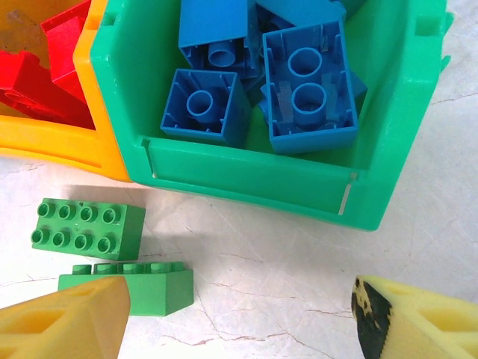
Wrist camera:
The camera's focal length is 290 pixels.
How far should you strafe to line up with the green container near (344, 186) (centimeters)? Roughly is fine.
right by 4cm
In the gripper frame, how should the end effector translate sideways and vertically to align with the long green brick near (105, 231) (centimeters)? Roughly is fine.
left by 8cm / down by 3cm
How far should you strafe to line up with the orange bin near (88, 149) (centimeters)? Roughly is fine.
left by 8cm
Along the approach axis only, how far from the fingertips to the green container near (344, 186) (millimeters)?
35mm
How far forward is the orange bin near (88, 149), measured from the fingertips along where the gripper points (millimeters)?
78mm
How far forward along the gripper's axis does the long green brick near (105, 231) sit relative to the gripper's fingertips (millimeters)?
69mm
